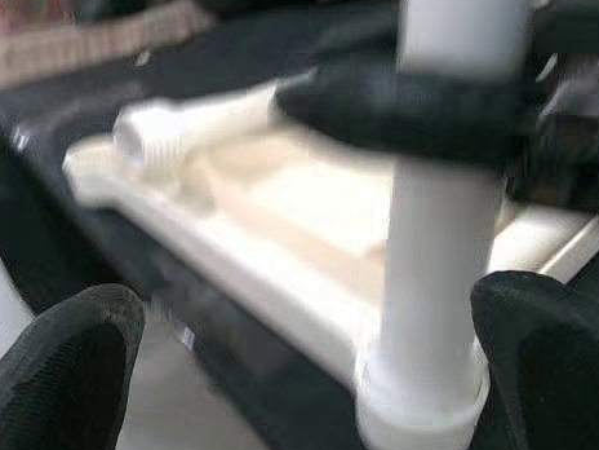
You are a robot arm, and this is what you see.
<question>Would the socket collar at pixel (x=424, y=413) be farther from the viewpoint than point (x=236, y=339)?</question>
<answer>No.</answer>
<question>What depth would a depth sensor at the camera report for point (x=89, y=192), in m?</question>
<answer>0.436 m.</answer>
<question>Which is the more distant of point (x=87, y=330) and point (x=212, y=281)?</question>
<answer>Point (x=212, y=281).</answer>
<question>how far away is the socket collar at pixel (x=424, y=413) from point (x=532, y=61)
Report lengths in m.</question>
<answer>0.141 m.</answer>
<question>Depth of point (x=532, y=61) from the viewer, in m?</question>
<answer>0.138 m.</answer>
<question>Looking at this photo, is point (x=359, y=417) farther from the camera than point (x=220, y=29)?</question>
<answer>No.</answer>
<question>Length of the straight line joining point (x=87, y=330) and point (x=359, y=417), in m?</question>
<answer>0.185 m.</answer>
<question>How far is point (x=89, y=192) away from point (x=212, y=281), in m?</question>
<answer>0.168 m.</answer>
